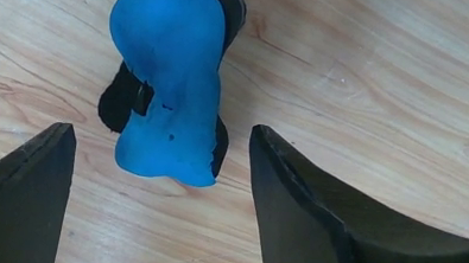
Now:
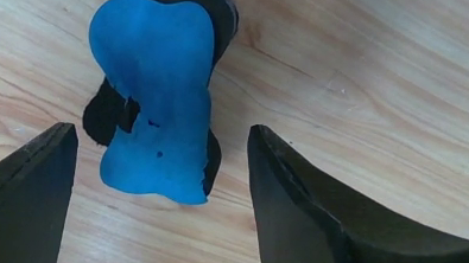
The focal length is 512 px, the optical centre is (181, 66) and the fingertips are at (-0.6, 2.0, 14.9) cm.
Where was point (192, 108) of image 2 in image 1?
[203, 93]
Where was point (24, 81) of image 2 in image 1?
[44, 70]
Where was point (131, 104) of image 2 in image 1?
[145, 89]
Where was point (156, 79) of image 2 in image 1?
[170, 65]
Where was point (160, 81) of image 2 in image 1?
[174, 66]
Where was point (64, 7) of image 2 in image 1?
[84, 0]
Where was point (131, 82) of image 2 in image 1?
[147, 67]
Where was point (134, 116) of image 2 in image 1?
[149, 100]
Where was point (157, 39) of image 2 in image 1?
[172, 27]
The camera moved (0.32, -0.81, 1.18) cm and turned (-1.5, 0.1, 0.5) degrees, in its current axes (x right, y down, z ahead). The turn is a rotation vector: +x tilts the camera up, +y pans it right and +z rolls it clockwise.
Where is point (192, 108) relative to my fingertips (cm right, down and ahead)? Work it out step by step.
Match in image 1: (203, 93)
Lens distortion: small
Without the rotation = (203, 93) rotated by (1.5, -0.1, -0.5) degrees = (202, 79)
Parallax in y = 79 - 108 = -29 px
Pixels from centre = 79 - 66 = 13 px
Depth = (focal length * move down - pixels from centre * move ahead) / parallax = (512 * (-0.81) - 13 * 1.18) / (-29) = (-414.72 - 15.34) / (-29) = -430.06 / (-29) = 14.8 cm
Right of the camera = (x - centre x) * depth / focal length = (192 - 181) * 14.8 / 512 = 0.3 cm
Down from the camera = (y - centre y) * depth / focal length = (108 - 66) * 14.8 / 512 = 1.2 cm
Offset = (right, down, depth) - fingertips = (0.3, 1.2, 14.8) - (-0.6, 2.0, 14.9) = (0.9, -0.8, -0.1) cm
Between the fingers? yes
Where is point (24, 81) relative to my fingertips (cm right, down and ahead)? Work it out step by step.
Match in image 1: (44, 70)
Lens distortion: small
Without the rotation = (44, 70) rotated by (1.5, -0.1, -0.5) degrees = (43, 58)
Parallax in y = 58 - 81 = -23 px
Pixels from centre = 58 - 66 = -8 px
Depth = (focal length * move down - pixels from centre * move ahead) / parallax = (512 * (-0.81) - (-8) * 1.18) / (-23) = (-414.72 - (-9.44)) / (-23) = -405.28 / (-23) = 17.6 cm
Right of the camera = (x - centre x) * depth / focal length = (24 - 181) * 17.6 / 512 = -5.4 cm
Down from the camera = (y - centre y) * depth / focal length = (81 - 66) * 17.6 / 512 = 0.5 cm
Offset = (right, down, depth) - fingertips = (-5.4, 0.5, 17.6) - (-0.6, 2.0, 14.9) = (-4.8, -1.5, 2.7) cm
Between the fingers? no
